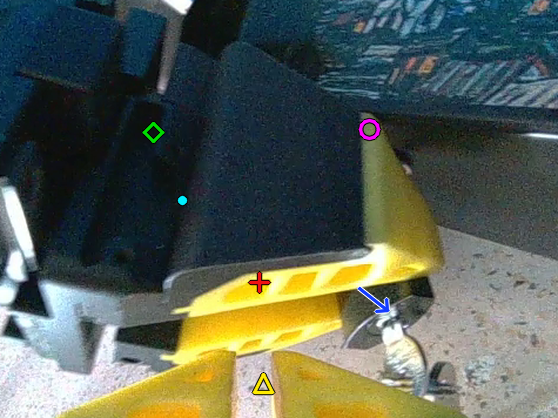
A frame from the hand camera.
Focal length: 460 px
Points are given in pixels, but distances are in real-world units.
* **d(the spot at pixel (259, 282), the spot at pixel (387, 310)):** 4.1 centimeters
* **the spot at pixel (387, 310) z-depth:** 11.3 centimeters
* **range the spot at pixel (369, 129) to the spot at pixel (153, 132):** 4.7 centimeters
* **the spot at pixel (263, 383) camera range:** 20.6 centimeters
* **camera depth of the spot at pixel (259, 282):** 8.7 centimeters
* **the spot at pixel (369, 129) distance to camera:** 10.2 centimeters
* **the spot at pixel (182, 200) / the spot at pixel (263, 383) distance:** 14.3 centimeters
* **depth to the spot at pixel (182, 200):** 8.8 centimeters
